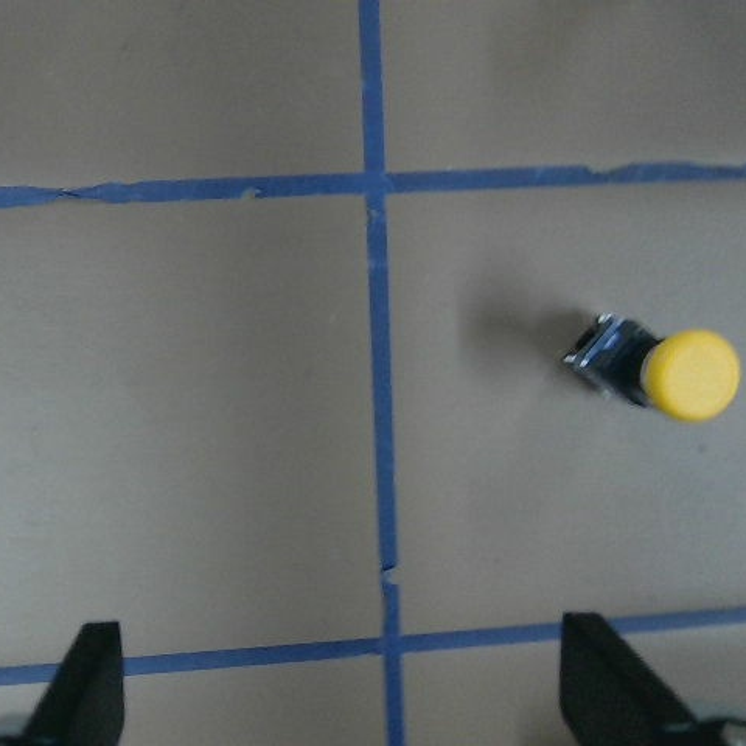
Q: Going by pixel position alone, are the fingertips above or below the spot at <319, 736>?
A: above
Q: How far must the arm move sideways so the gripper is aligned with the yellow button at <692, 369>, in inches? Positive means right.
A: 5.9
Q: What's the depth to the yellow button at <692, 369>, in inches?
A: 11.3
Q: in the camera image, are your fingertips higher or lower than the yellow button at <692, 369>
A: lower
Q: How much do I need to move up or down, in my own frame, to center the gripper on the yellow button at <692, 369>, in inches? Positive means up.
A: 1.9
